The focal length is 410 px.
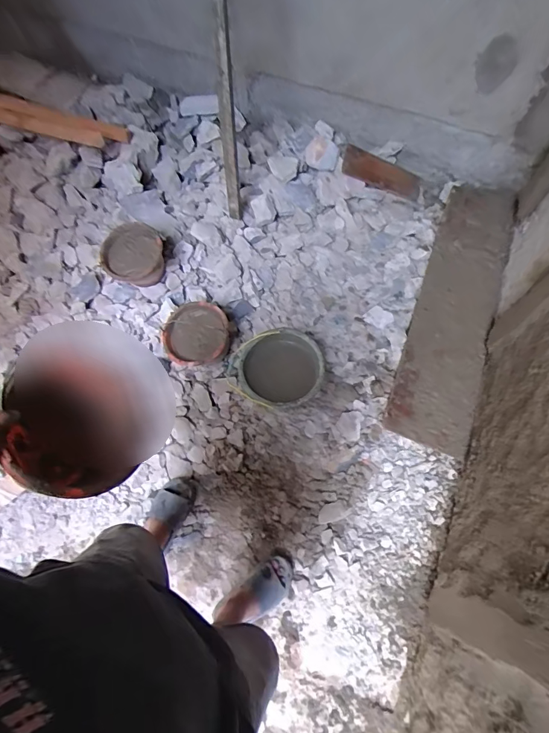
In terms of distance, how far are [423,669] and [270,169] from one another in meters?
2.16

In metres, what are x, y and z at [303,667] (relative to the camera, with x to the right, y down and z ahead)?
(0.086, 0.903, 1.222)

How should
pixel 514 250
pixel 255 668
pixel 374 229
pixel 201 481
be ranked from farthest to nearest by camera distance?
1. pixel 374 229
2. pixel 514 250
3. pixel 201 481
4. pixel 255 668

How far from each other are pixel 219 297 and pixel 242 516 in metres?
0.91

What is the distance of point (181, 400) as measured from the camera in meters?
1.58

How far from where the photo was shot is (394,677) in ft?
3.98

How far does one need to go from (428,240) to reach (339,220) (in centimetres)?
43.8

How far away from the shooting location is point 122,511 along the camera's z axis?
143.8cm

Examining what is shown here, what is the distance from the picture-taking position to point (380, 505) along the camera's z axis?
1395 mm

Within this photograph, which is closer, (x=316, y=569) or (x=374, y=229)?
(x=316, y=569)

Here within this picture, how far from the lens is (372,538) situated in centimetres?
136.8

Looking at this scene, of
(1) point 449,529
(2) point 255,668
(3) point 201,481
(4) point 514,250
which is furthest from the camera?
(4) point 514,250

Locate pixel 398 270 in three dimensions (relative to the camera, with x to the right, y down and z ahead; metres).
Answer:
(0.573, -0.442, 1.883)

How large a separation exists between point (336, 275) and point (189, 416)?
0.91 meters

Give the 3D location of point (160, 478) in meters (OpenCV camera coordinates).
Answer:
(-0.411, 0.404, 1.470)

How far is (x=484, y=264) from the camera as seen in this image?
71.14 inches

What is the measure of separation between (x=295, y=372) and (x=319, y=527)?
0.53m

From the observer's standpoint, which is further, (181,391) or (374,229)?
(374,229)

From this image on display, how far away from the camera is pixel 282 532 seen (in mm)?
1390

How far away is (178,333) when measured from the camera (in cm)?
151.5

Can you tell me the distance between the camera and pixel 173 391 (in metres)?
1.61

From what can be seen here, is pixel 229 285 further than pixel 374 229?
No

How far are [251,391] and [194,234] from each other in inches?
35.99
